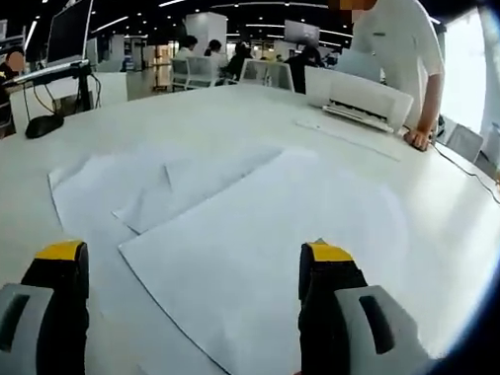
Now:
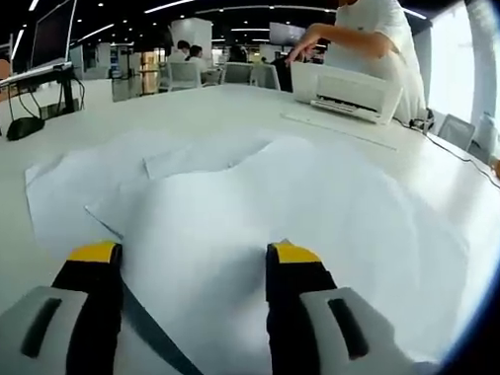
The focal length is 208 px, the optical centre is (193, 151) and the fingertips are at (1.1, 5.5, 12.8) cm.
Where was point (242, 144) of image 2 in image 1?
[256, 152]
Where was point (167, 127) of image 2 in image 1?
[184, 132]
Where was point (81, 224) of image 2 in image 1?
[110, 228]
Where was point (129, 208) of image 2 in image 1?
[153, 214]
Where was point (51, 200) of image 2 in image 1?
[78, 204]
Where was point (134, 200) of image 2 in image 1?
[158, 207]
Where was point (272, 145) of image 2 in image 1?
[283, 156]
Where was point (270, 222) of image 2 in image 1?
[278, 231]
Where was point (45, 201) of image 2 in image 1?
[73, 205]
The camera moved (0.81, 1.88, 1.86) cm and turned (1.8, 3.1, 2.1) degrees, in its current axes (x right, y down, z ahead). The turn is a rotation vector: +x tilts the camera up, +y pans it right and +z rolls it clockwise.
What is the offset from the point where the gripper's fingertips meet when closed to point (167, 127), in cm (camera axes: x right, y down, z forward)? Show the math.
In image 1: (184, 132)
Lens distortion: small
Corrected for the turn = (184, 132) rotated by (-1.8, -3.1, -2.1) degrees = (172, 139)
Disparity in y = 139 - 127 = 12 px
Pixels from centre = 139 - 151 = -12 px
Depth = (focal length * move down - pixels from centre * move ahead) / disparity = (208 * 1.88 - (-12) * 1.86) / 12 = (391.04 - (-22.32)) / 12 = 413.36 / 12 = 34.4 cm
Right of the camera = (x - centre x) * depth / focal length = (167 - 193) * 34.4 / 208 = -4.3 cm
Down from the camera = (y - centre y) * depth / focal length = (127 - 151) * 34.4 / 208 = -4.0 cm
Offset = (right, down, depth) - fingertips = (-4.3, -4.0, 34.4) - (1.1, 5.5, 12.8) = (-5.4, -9.5, 21.6) cm
If I closed now, would that point be between the fingertips? no
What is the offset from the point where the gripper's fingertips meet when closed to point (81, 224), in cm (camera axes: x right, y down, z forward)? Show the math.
In image 1: (110, 228)
Lens distortion: too large to triangulate
Depth by eye ≈ 13.4 cm
Right of the camera ≈ -8.4 cm
Down from the camera ≈ 5.5 cm
Offset = (right, down, depth) - fingertips = (-8.4, 5.5, 13.4) - (1.1, 5.5, 12.8) = (-9.5, 0.0, 0.6) cm
If I closed now, would that point be between the fingertips? no
